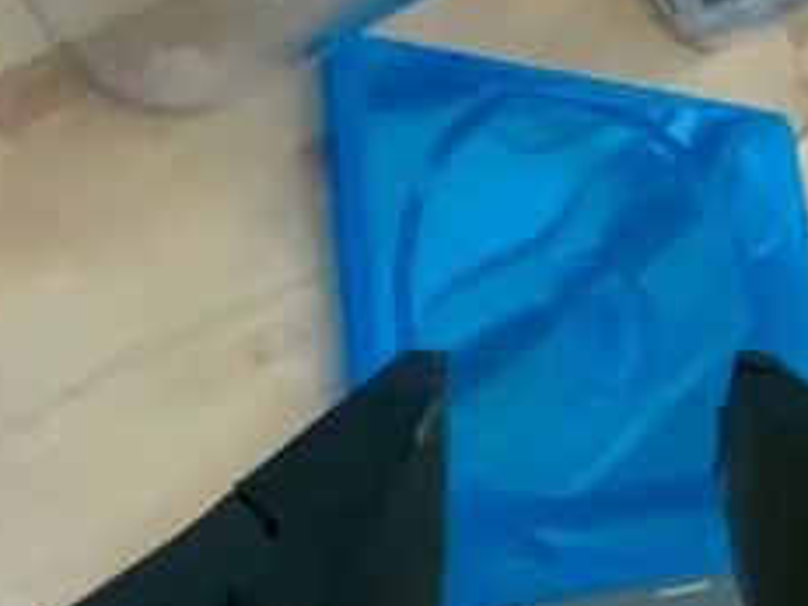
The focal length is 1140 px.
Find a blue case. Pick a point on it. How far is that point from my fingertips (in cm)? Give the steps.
Where the fingertips would meet: pixel (594, 408), depth ≈ 11.0 cm
Blue case: pixel (568, 211), depth ≈ 31.5 cm
Ahead = object depth − fingertip depth = 31.5 − 11.0 = 20.5 cm
Right of the fingertips ≈ 1.2 cm
Down from the fingertips ≈ -1.8 cm
Total distance = √(ahead² + right² + down²) = √(20.5² + 1.2² + (-1.8)²) = 20.6 cm
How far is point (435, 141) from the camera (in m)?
0.291
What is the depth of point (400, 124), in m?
0.286
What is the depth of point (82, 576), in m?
0.216
